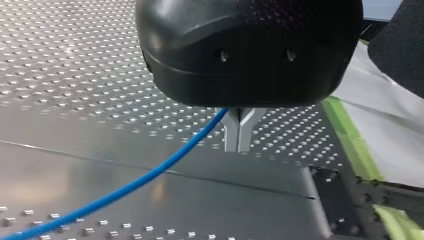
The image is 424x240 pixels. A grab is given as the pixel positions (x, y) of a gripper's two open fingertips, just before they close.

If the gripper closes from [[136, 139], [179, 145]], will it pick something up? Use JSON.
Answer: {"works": false, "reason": "misses"}

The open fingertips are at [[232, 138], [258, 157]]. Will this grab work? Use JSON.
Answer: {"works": false, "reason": "misses"}

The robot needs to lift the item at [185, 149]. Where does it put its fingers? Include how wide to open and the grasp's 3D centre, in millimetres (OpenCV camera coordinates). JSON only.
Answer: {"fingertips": [[117, 126], [208, 143]], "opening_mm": 78, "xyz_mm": [-43, 5, 258]}

